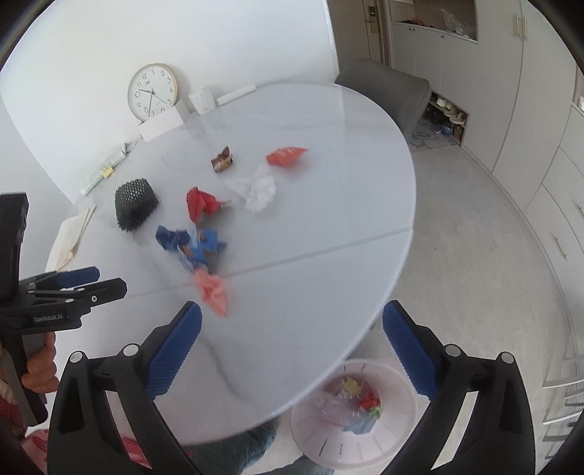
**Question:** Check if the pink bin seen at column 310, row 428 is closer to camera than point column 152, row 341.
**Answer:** no

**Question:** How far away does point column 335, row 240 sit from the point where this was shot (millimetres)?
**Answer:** 285 millimetres

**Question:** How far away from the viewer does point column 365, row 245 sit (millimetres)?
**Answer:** 271 millimetres

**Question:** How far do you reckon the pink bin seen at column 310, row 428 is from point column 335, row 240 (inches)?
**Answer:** 17 inches

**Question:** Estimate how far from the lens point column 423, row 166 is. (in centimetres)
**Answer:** 131 centimetres

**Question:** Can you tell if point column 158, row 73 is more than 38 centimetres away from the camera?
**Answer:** yes

